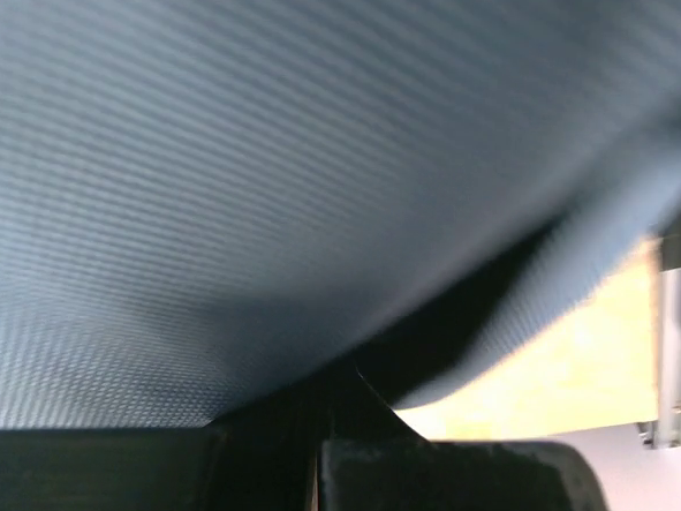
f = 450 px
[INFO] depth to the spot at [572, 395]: 34.2 cm
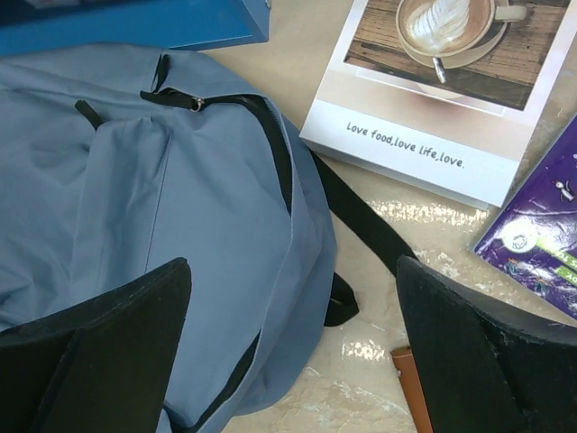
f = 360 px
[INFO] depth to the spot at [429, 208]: 29.1 cm
